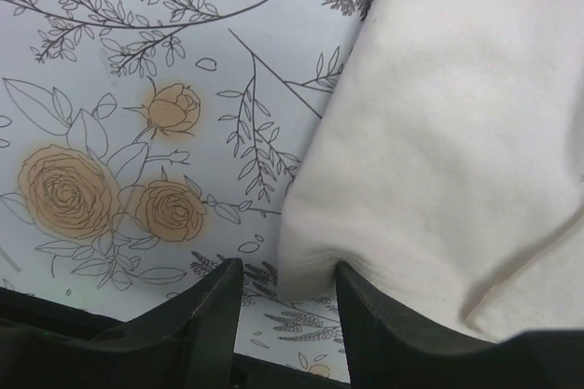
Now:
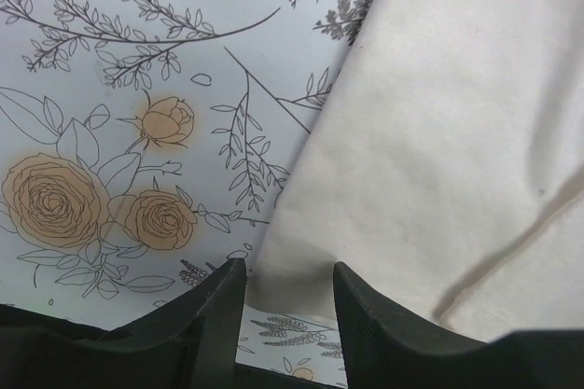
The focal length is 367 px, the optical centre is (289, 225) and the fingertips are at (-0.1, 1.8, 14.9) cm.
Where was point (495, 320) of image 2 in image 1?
[529, 321]
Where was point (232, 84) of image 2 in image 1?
[238, 68]
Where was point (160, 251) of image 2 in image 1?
[171, 242]
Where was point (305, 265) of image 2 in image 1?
[320, 257]
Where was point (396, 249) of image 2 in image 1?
[417, 240]
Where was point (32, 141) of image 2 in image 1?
[43, 132]
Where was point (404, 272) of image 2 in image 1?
[427, 266]
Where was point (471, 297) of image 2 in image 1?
[501, 295]
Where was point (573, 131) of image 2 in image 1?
out of view
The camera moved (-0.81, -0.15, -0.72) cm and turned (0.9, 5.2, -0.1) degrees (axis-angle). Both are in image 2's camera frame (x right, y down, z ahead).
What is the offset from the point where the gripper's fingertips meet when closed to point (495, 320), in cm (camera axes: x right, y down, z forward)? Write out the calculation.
Same point in image 1: (529, 321)
Lens distortion: small
Without the rotation = (529, 321) rotated by (-0.9, -5.2, 0.1) degrees = (485, 322)
Parallax in x = 485 - 495 = -10 px
Pixels from centre = 485 - 289 = 196 px
Depth = (focal length · move right - pixels from centre · move ahead) / parallax = (367 · (-0.81) - 196 · (-0.72)) / (-10) = (-297.27 - (-141.12)) / (-10) = -156.15 / (-10) = 15.6 cm
Right of the camera ≈ 8.9 cm
Down from the camera ≈ 4.1 cm
Offset = (right, down, depth) - fingertips = (8.9, 4.1, 15.6) - (-0.1, 1.8, 14.9) = (9.0, 2.3, 0.7) cm
Between the fingers? no
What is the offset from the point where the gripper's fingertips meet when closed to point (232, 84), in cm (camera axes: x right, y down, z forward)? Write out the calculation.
Same point in image 1: (238, 68)
Lens distortion: small
Without the rotation = (238, 68) rotated by (-0.9, -5.2, 0.1) degrees = (204, 72)
Parallax in x = 204 - 232 = -28 px
Pixels from centre = 204 - 289 = -85 px
Depth = (focal length · move right - pixels from centre · move ahead) / parallax = (367 · (-0.81) - (-85) · (-0.72)) / (-28) = (-297.27 - 61.2) / (-28) = -358.47 / (-28) = 12.8 cm
Right of the camera = (x - centre x) · depth / focal length = (232 - 289) · 12.8 / 367 = -2.0 cm
Down from the camera = (y - centre y) · depth / focal length = (84 - 225) · 12.8 / 367 = -4.9 cm
Offset = (right, down, depth) - fingertips = (-2.0, -4.9, 12.8) - (-0.1, 1.8, 14.9) = (-1.9, -6.7, -2.1) cm
Between the fingers? no
